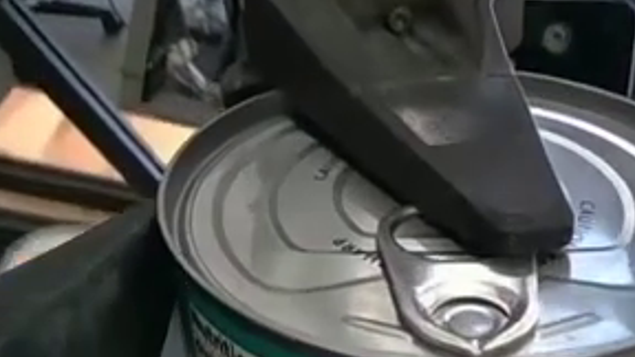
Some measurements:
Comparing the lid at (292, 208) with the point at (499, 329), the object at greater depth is the lid at (292, 208).
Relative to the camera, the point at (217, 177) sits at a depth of 10.8 cm.
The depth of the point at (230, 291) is 8.7 cm.
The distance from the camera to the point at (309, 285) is 8.9 cm.
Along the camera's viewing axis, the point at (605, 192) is 9.8 cm out.
